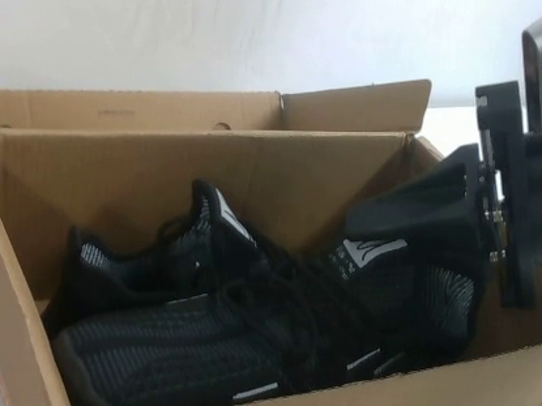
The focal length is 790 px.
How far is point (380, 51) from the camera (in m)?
0.83
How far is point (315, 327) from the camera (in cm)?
44.3
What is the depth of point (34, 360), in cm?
32.8
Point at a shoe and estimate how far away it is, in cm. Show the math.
Pixel: (204, 248)
Opposite edges: (55, 292), (239, 222)
Span in pixels = √((239 − 55)² + (292 − 222)²) = 197 px
Physical span ≈ 11.0 cm
Depth = focal length × physical span ÷ span in pixels = 790 × 11.0 ÷ 197 = 44.1 cm
